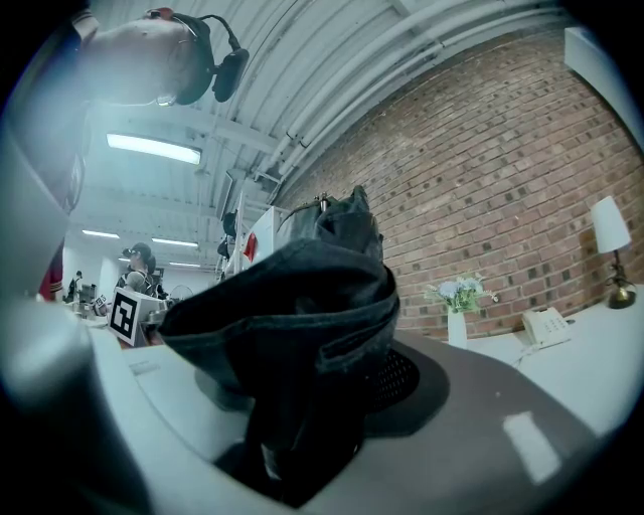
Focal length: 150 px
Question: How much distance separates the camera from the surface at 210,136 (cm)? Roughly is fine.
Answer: I'd estimate 130 cm.

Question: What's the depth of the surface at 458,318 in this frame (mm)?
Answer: The depth is 434 mm.

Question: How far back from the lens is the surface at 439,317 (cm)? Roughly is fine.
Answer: Roughly 62 cm.

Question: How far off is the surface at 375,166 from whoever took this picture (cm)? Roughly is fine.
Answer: Approximately 99 cm.

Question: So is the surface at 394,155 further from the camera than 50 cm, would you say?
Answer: Yes

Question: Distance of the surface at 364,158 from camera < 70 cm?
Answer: No

